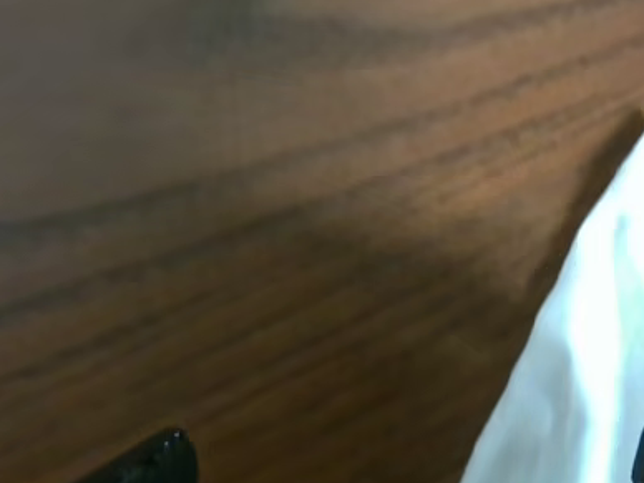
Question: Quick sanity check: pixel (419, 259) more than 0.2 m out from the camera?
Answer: No.

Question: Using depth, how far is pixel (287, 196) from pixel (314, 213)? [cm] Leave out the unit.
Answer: 0.7

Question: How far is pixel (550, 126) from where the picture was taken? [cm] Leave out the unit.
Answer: 12.5

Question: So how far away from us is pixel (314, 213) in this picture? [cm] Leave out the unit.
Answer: 12.2

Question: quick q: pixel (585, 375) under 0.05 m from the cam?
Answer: No.

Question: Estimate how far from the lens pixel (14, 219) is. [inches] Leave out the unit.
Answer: 4.9

